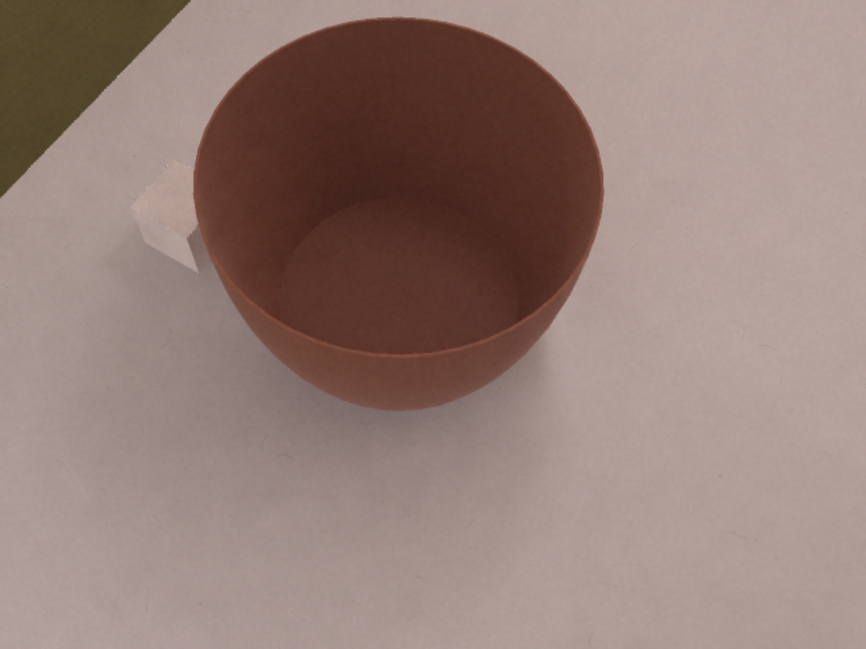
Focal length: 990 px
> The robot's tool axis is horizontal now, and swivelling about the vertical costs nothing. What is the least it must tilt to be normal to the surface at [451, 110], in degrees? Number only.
11
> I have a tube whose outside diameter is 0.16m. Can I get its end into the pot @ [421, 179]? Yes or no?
Yes
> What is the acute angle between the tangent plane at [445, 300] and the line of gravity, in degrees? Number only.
90
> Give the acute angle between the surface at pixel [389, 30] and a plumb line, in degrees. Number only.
1
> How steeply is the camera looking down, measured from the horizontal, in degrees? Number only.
63
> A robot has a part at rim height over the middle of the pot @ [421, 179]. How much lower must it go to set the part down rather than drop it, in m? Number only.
0.15
